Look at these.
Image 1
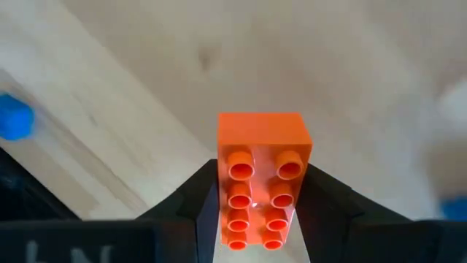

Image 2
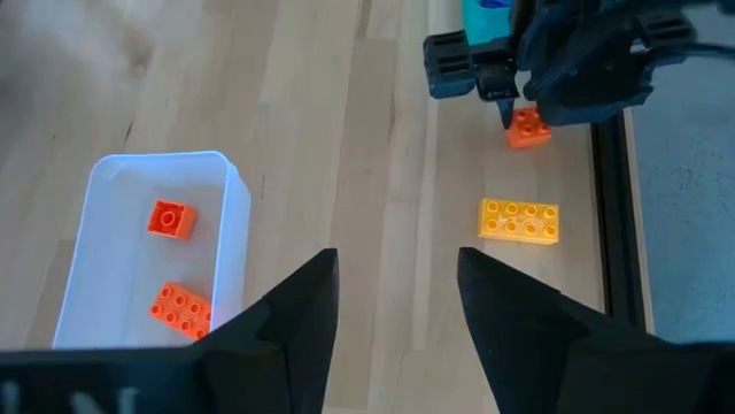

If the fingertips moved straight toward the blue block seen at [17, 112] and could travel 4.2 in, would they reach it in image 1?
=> no
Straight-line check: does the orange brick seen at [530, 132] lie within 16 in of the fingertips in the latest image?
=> yes
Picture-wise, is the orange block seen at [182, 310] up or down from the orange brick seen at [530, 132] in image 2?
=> down
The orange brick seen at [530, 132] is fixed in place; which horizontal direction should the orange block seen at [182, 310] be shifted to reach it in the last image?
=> right
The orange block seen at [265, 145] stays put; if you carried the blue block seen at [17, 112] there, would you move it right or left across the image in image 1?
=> right
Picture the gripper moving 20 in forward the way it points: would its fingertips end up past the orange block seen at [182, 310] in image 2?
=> yes
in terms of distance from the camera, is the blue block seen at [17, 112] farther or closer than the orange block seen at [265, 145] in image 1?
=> farther
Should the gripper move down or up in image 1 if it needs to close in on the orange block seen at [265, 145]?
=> up
